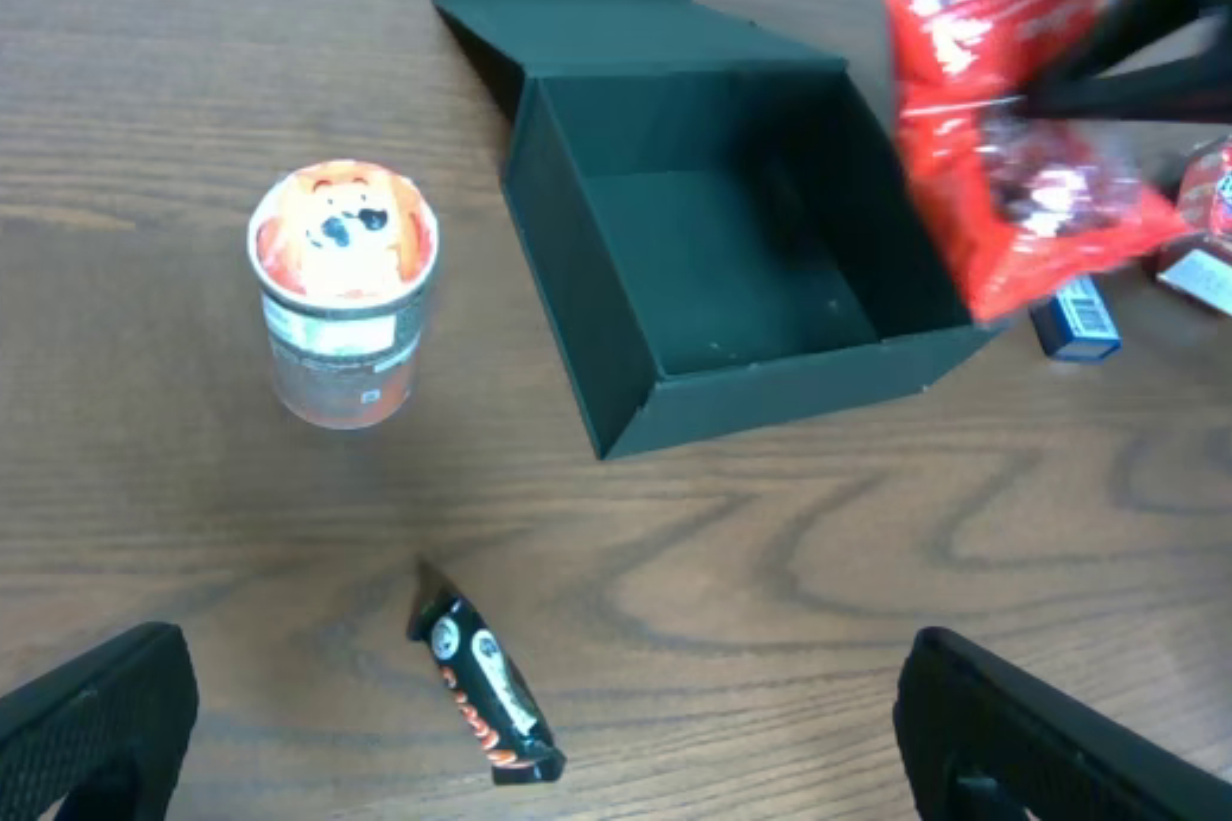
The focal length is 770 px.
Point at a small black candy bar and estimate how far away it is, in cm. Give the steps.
Location: (485, 684)
Edge pixels: (452, 691), (509, 658)
Span in the image = √((509 − 452)² + (691 − 658)²) = 66 px
True span ≈ 2.5 cm
Depth = focal length × true span ÷ span in the image = 770 × 2.5 ÷ 66 = 29.2 cm
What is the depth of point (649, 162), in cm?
46.5
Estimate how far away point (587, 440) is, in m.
0.382
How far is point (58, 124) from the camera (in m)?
0.402
